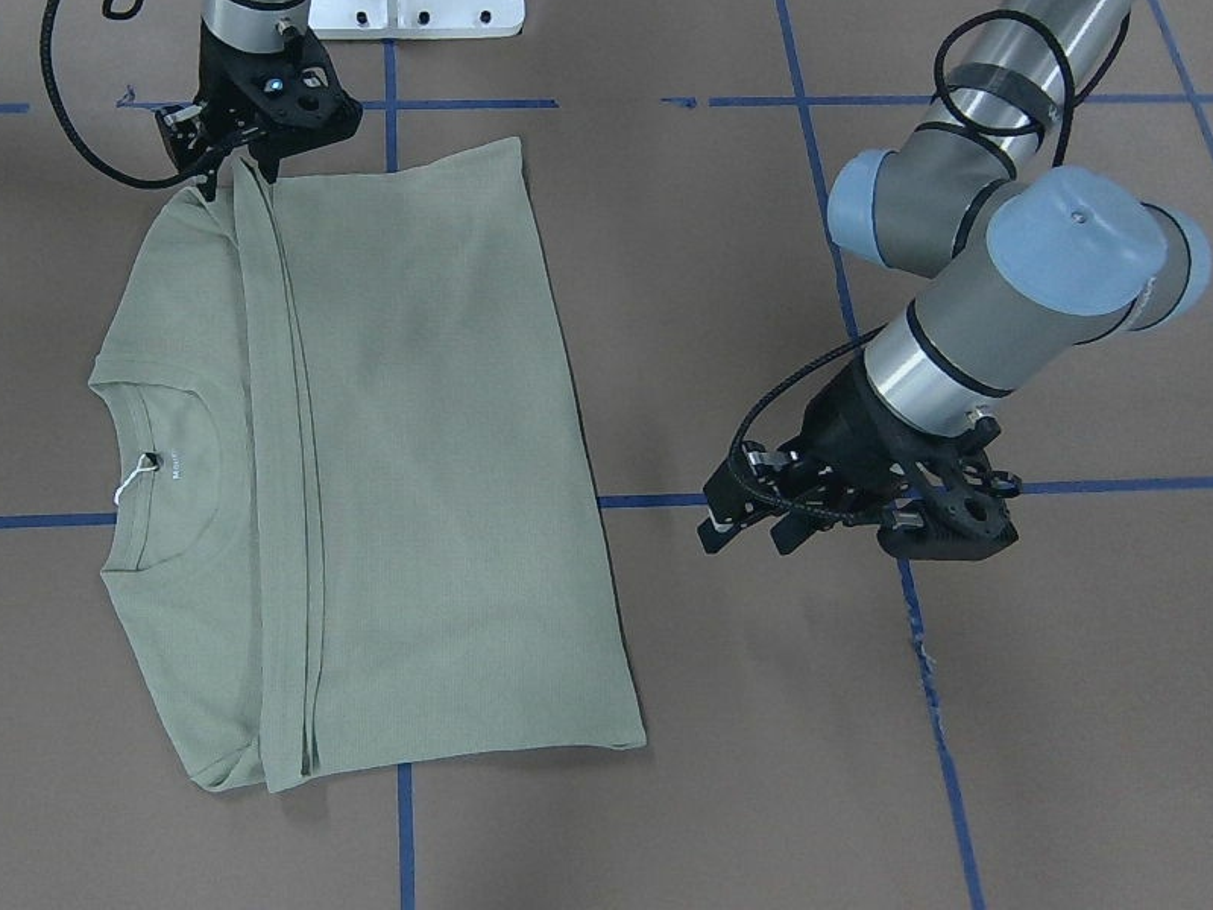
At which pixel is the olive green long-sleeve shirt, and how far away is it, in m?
(356, 508), 0.825 m
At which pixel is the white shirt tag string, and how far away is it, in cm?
(140, 467), 83.4 cm
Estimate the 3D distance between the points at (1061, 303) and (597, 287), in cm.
44.0
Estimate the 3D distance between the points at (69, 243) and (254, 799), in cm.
49.3
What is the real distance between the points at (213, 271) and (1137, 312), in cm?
68.2
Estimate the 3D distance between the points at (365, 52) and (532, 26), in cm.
16.8
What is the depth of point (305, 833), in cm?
73.3
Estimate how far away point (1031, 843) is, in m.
0.751
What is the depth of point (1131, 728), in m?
0.785
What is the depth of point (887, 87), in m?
1.037
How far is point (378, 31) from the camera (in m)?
1.023
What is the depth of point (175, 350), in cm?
87.7
